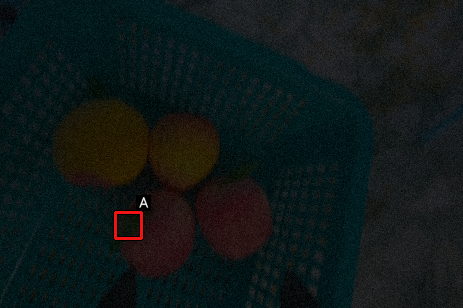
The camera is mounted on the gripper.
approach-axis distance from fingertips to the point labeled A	8.9 cm
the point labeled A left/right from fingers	left 5.6 cm
